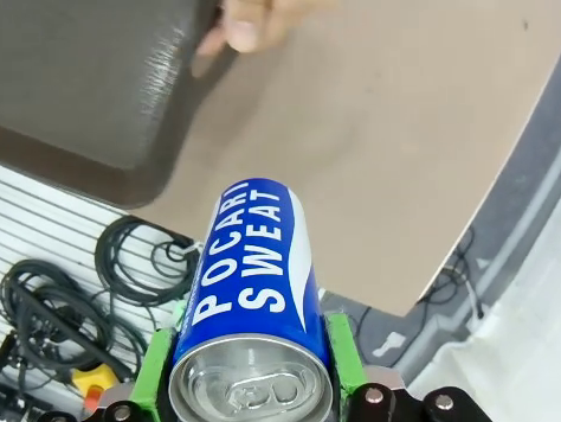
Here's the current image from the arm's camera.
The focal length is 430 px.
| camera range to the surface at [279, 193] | 203 millimeters |
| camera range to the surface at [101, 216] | 672 millimeters |
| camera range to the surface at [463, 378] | 1570 millimeters |
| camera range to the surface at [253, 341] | 115 millimeters |
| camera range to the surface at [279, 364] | 116 millimeters |
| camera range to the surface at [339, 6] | 456 millimeters |
